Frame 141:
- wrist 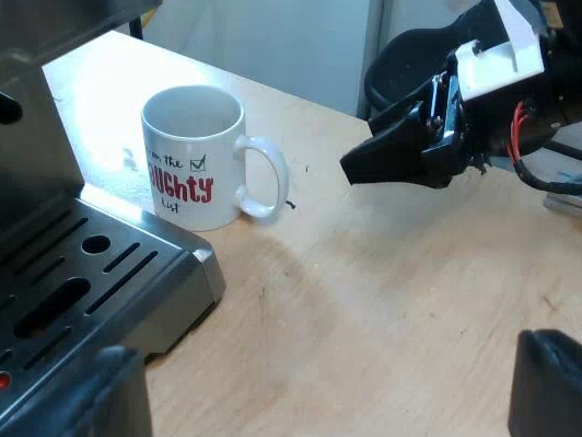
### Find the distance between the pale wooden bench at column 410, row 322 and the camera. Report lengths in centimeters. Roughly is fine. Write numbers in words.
forty-nine centimetres

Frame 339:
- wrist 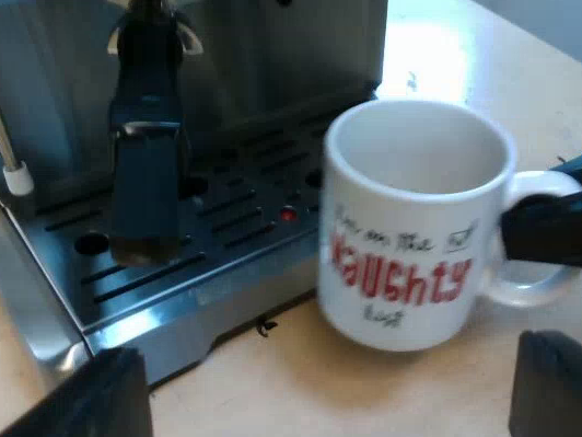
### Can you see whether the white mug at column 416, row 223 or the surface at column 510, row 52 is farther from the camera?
the surface at column 510, row 52

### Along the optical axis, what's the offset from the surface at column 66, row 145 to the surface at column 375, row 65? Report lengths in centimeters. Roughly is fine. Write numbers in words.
thirteen centimetres

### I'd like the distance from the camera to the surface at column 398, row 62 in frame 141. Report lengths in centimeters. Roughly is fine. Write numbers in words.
one hundred nineteen centimetres

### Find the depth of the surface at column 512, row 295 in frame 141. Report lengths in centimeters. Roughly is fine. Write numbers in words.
fifty-two centimetres

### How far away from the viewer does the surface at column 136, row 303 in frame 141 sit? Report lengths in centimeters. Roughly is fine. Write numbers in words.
forty-two centimetres

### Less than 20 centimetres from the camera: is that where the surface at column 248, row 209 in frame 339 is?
no

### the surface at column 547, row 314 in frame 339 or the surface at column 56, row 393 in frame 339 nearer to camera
the surface at column 56, row 393 in frame 339

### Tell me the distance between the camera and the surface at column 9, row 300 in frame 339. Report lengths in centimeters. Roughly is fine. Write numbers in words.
thirty-five centimetres

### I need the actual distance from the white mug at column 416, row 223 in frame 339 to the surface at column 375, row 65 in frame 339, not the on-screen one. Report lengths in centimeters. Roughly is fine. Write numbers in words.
twenty-seven centimetres

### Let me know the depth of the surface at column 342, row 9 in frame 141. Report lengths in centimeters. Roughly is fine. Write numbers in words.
one hundred thirty-seven centimetres

